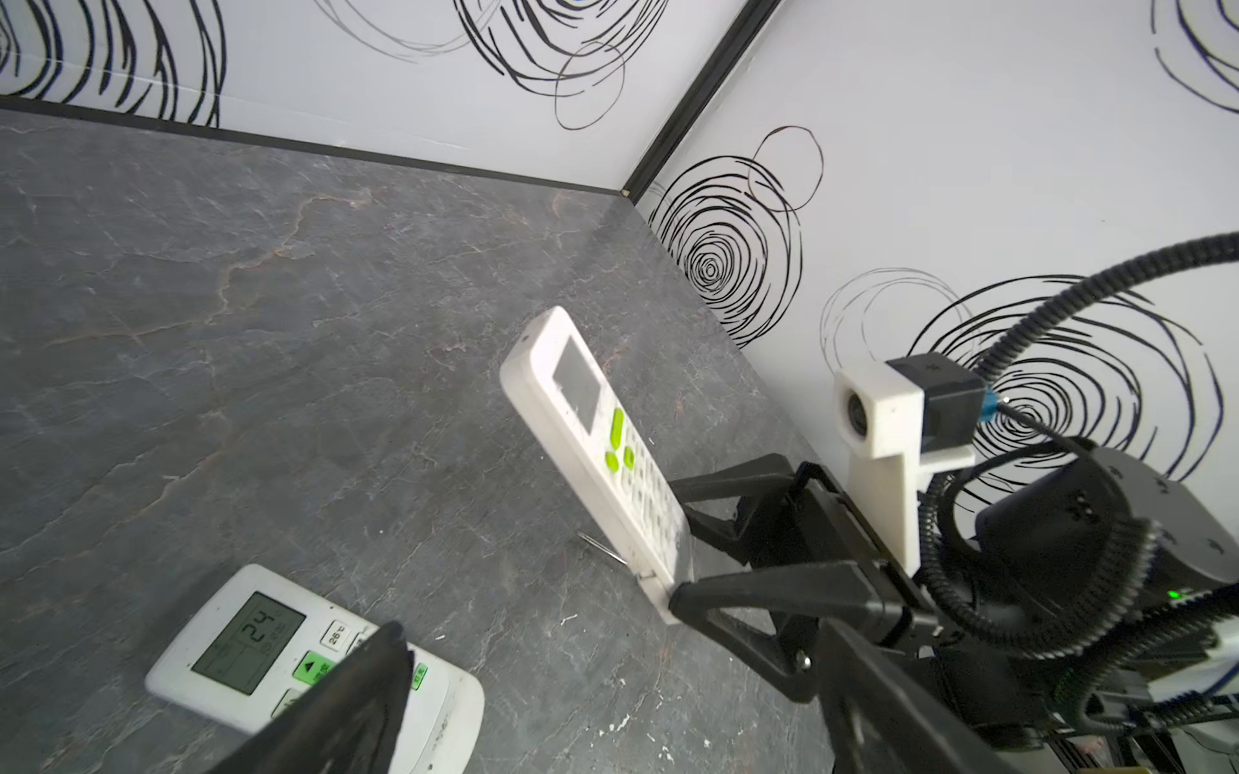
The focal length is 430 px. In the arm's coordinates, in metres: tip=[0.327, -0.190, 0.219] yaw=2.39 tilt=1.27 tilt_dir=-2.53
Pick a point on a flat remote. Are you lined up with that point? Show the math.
Flat remote: at (268, 650)
Going straight down, the gripper lands at: (383, 745)
Offset right in the image ≈ -0.065 m
Offset up in the image ≈ 0.030 m
Image right, in the arm's axes = (cos(yaw), sin(yaw)) = (cos(2.39), sin(2.39)) = (-0.731, 0.683)
Image up, in the arm's axes = (-sin(yaw), cos(yaw)) = (-0.683, -0.731)
Move = offset right × image right + offset up × image up = -0.065 × (-0.731, 0.683) + 0.030 × (-0.683, -0.731) = (0.027, -0.066) m
Goal = tip + move = (0.327, -0.190) + (0.027, -0.066) = (0.354, -0.256) m
Distance to move = √(0.027² + (-0.066)²) = 0.071 m
Lined up (within 0.02 m)? 0.071 ≥ 0.02, so no
